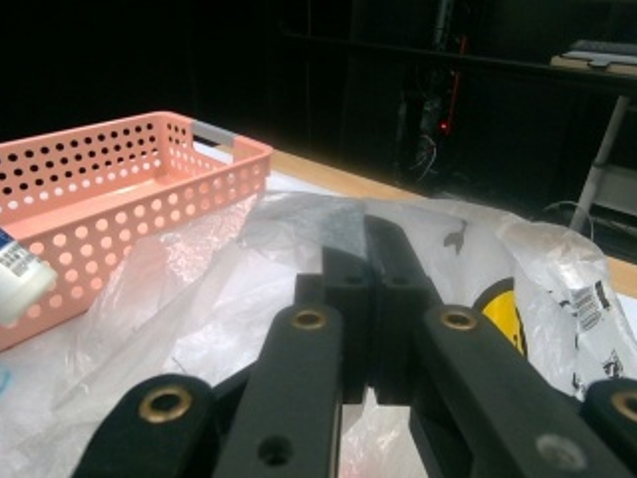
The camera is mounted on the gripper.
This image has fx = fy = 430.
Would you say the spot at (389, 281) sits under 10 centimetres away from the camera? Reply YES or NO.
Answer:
YES
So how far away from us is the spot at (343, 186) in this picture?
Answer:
56.7 centimetres
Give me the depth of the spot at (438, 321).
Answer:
7.3 centimetres
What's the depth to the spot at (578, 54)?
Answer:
107.3 centimetres
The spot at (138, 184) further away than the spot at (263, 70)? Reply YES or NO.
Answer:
NO
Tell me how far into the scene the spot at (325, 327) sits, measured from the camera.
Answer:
7.2 centimetres
